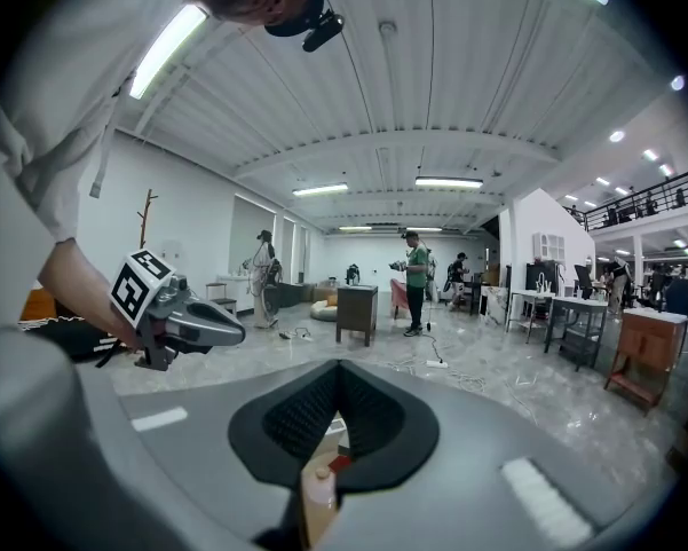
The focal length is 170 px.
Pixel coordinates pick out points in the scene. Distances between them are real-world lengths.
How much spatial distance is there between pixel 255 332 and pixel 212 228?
6.963 ft

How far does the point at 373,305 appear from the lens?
7.771 feet

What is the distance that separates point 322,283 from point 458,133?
463.4 cm

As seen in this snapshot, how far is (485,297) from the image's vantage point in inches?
125.58

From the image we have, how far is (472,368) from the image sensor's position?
1.502 m

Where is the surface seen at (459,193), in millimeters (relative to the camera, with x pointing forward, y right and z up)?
(3370, 2661, 1899)

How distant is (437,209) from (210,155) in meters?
5.514

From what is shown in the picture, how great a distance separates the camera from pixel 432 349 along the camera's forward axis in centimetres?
204.5

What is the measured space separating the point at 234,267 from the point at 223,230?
2.687 feet

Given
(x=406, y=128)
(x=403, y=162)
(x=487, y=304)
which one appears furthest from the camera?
(x=487, y=304)

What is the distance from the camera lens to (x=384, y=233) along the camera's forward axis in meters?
5.100

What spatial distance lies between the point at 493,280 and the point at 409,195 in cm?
302.8

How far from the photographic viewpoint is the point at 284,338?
2301 millimetres

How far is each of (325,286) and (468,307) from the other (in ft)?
15.160

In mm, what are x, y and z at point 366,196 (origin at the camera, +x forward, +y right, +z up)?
(3955, 554, 1900)

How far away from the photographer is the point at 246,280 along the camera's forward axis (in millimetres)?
3087

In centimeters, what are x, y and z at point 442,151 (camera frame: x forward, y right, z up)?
(217.6, 154.1, 193.2)

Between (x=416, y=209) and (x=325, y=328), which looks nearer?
(x=325, y=328)

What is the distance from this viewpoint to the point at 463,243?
199.57 inches

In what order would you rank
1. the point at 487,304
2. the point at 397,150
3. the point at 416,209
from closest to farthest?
the point at 397,150 → the point at 487,304 → the point at 416,209

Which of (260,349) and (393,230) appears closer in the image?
(260,349)

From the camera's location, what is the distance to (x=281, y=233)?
4.626 m

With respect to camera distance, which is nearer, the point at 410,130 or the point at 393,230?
the point at 410,130
